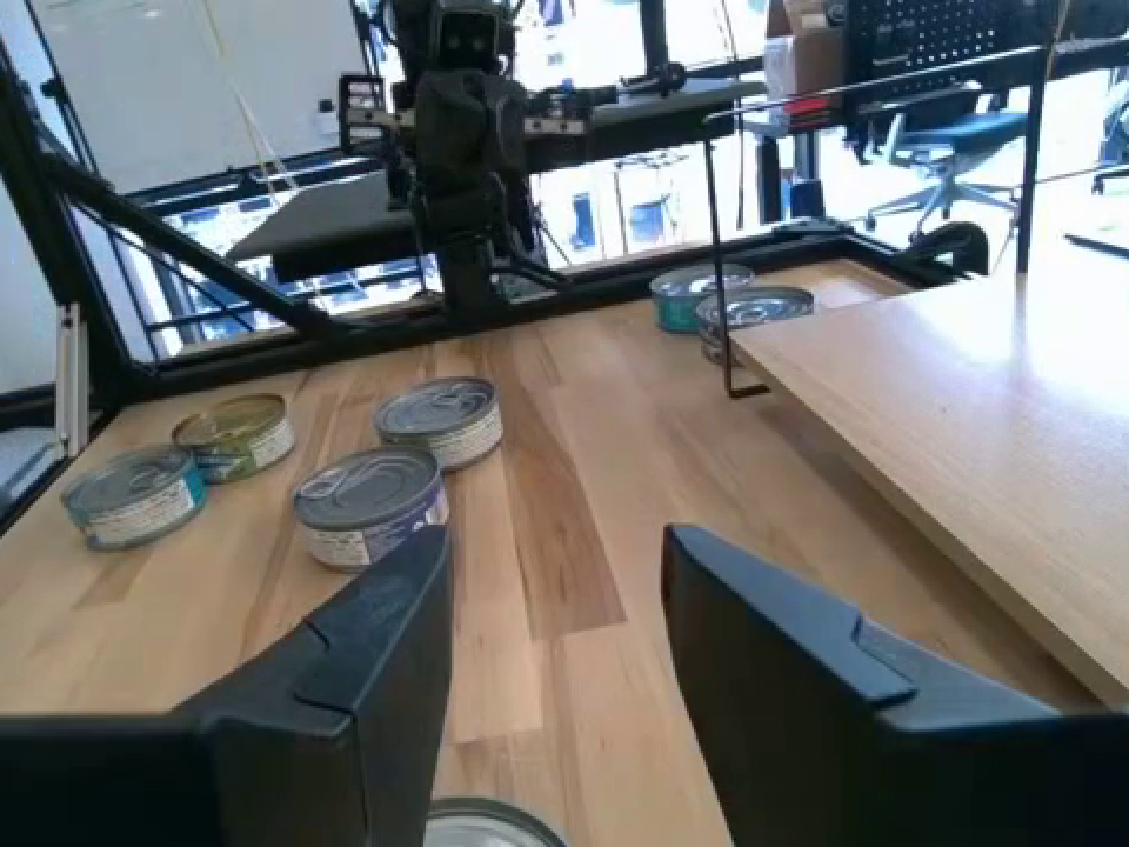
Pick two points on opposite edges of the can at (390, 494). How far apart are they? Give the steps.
Actual size ≈ 8.1 cm
Edge pixels: (306, 537), (438, 471)
Size in the image = √((438 - 306)² + (537 - 471)²) = 148 px
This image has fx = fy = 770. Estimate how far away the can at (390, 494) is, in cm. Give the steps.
Depth = focal length · actual size / size in the image = 770 · 8.1 / 148 = 42.1 cm
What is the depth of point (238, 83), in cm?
264.8
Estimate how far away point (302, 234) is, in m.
1.37
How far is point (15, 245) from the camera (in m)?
2.85
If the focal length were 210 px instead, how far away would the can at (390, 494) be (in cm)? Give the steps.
Depth = focal length · actual size / size in the image = 210 · 8.1 / 148 = 11.5 cm
